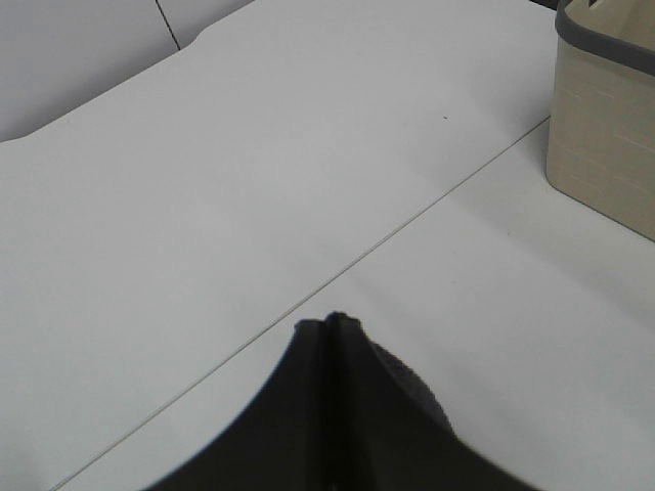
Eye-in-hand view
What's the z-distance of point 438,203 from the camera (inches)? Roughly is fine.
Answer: around 23 in
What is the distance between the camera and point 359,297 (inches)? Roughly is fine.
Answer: around 21 in
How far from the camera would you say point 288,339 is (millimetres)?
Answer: around 528 mm
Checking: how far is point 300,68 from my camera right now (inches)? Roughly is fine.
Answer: around 32 in
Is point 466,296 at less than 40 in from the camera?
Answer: yes
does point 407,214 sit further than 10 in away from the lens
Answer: yes
